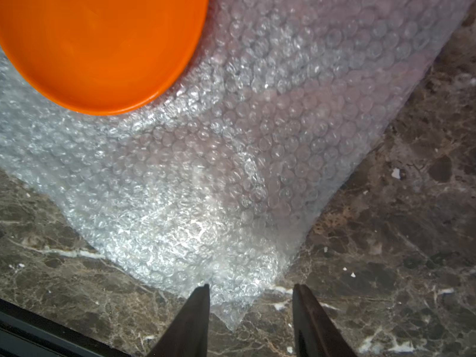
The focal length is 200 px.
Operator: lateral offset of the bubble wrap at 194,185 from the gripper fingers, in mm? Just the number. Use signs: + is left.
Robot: 42
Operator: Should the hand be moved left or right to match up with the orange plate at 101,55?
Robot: left
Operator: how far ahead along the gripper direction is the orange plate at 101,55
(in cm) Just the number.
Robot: 10.3
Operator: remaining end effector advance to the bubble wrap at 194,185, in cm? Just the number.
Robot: 7.5
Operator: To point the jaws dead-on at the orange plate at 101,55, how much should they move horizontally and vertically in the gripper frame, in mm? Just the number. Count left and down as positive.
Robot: [106, -100]
